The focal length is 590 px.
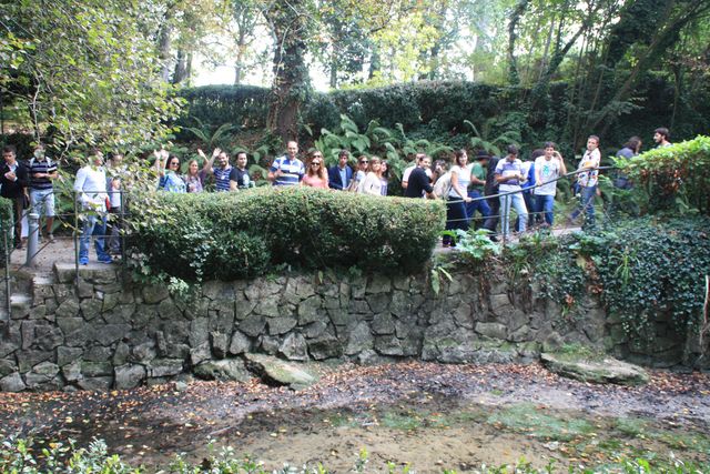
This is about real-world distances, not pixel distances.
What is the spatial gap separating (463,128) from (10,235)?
1290cm

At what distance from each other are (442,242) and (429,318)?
160 cm

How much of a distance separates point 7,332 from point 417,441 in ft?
17.4

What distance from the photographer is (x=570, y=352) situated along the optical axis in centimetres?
898

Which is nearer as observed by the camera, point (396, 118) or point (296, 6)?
point (296, 6)

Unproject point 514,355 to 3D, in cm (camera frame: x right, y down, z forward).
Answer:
(242, 180, 900)

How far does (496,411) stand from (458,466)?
65.8 inches

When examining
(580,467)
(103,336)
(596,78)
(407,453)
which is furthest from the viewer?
(596,78)

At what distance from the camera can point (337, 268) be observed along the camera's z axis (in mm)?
8812

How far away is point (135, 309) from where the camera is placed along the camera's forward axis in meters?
7.98

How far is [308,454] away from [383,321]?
3274 mm

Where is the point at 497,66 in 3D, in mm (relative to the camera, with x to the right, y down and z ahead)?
(4358, -5223, 18109)

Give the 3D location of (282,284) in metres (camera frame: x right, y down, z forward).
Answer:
(-1.05, 0.69, 8.55)

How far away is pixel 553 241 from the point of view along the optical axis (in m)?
9.37

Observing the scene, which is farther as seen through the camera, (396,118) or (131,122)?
(396,118)

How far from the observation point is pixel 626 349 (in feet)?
30.2

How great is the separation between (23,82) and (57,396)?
4001 mm

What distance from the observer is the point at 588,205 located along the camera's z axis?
9680mm

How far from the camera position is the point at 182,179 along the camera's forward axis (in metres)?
10.3

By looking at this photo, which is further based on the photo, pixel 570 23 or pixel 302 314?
pixel 570 23

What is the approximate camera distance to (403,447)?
612cm

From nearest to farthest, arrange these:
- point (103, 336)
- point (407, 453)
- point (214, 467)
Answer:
point (214, 467), point (407, 453), point (103, 336)

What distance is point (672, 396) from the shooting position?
795 cm
